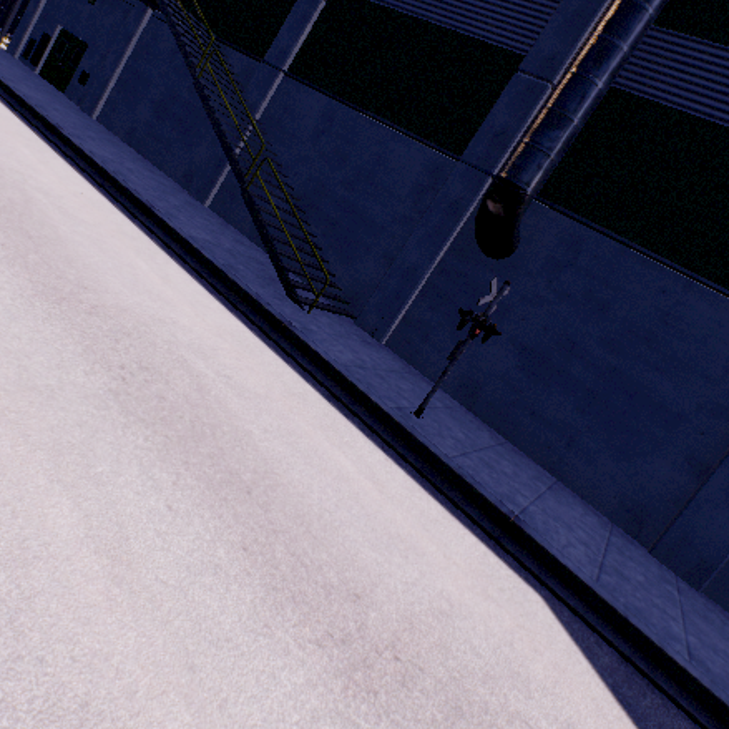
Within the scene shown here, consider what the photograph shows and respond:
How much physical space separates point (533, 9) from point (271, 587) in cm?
1416

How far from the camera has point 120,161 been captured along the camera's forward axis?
14.9m

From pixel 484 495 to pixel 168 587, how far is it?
5320 millimetres

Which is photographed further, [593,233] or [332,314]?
[332,314]

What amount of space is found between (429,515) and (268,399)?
2.53m

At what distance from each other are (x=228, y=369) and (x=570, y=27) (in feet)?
37.2

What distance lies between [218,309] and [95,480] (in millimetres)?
5519

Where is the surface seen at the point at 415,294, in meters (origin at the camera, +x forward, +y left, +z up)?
(13.38, -1.29, 1.82)

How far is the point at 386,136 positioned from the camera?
46.1 feet

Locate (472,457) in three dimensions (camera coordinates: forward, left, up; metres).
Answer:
(9.41, -1.83, -1.53)

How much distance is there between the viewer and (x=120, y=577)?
135 inches

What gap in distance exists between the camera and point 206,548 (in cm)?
410

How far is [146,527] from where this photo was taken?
3916 mm

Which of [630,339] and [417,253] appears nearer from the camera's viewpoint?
[630,339]

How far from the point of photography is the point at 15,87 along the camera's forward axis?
15.8 meters

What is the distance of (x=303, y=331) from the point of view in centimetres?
1014

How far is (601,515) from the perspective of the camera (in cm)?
1127

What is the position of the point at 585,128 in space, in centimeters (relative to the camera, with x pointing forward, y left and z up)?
(1172, -504, 542)

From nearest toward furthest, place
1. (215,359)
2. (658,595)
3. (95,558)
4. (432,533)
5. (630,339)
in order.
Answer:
(95,558)
(432,533)
(215,359)
(658,595)
(630,339)

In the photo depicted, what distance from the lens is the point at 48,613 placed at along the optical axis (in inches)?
117

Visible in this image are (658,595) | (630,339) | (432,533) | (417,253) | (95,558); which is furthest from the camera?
(417,253)

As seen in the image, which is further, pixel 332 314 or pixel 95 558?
pixel 332 314

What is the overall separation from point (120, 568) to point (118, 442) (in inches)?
51.6
